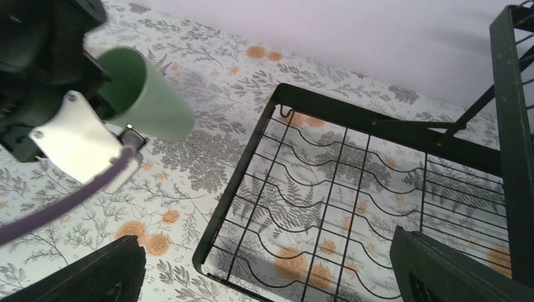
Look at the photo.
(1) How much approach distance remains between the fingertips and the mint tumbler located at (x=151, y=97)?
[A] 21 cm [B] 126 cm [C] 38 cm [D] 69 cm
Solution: [A]
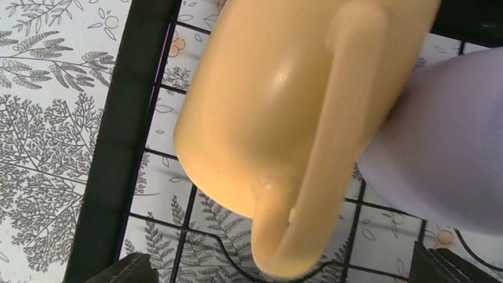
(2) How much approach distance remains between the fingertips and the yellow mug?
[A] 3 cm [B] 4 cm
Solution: [B]
